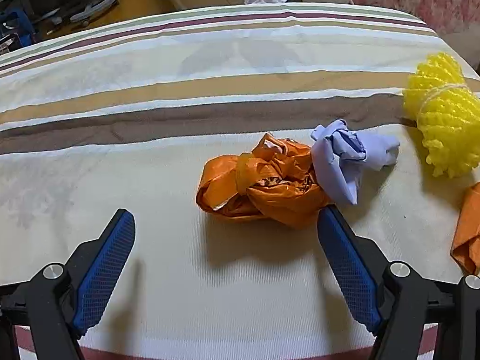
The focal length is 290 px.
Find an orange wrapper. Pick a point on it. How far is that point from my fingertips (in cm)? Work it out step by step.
Where the fingertips would meet: at (224, 213), depth ≈ 13.1 cm
Orange wrapper: at (272, 182), depth ≈ 10.6 cm
Forward = object depth − fingertip depth = 10.6 − 13.1 = -2.5 cm
Right of the fingertips ≈ 1.8 cm
Down from the fingertips ≈ -1.9 cm
Total distance = √(forward² + right² + down²) = √((-2.5)² + 1.8² + (-1.9)²) = 3.6 cm
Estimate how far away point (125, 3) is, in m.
1.93
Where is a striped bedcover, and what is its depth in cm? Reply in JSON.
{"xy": [227, 325], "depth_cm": 10.1}
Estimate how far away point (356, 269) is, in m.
0.07
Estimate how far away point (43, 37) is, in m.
1.72
